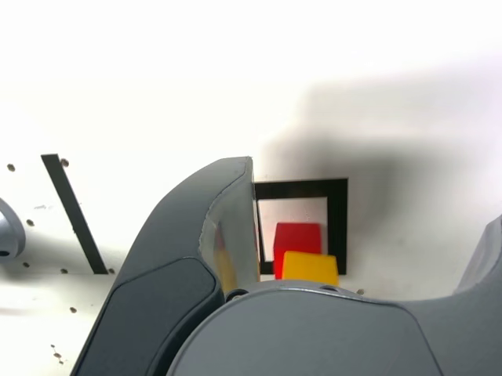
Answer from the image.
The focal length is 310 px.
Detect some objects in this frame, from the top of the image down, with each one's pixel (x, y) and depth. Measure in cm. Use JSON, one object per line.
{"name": "red block", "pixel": [301, 237], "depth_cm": 26.5}
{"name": "yellow block", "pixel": [296, 265], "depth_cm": 24.1}

